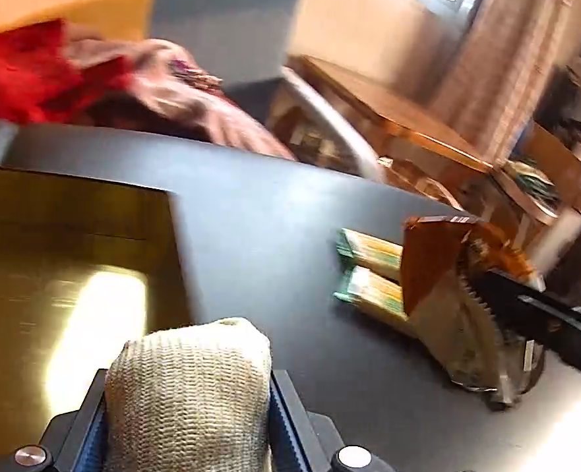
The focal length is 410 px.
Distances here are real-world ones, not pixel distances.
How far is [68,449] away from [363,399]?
10.44 inches

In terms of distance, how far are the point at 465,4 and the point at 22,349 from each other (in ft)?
6.072

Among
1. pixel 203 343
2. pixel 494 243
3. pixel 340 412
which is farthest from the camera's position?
pixel 340 412

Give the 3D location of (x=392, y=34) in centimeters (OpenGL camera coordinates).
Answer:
(44.1, 78.3, -143.0)

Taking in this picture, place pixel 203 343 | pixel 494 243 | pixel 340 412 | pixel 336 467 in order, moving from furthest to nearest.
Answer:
pixel 340 412, pixel 494 243, pixel 203 343, pixel 336 467

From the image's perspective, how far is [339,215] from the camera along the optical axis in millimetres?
513

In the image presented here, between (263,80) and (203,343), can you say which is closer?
(203,343)

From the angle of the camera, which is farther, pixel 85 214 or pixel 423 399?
pixel 423 399

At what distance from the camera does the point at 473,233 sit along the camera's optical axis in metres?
0.154

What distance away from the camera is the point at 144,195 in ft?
0.935

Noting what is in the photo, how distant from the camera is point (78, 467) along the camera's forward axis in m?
0.065

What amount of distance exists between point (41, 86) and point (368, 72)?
4.158 ft

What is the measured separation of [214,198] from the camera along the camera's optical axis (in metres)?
0.423

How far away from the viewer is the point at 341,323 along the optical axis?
356mm

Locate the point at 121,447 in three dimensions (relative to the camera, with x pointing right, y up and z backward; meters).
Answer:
(-0.040, -0.053, -0.084)

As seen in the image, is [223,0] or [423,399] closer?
[423,399]

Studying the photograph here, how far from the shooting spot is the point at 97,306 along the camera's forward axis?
0.251 m

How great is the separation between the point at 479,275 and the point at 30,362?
24.2 centimetres

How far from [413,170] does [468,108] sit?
52.2 centimetres

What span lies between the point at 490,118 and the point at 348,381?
1585mm

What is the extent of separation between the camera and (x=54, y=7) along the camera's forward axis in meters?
0.707

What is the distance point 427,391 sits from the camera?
0.334 meters

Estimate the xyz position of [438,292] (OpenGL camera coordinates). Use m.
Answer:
(0.061, -0.021, -0.156)
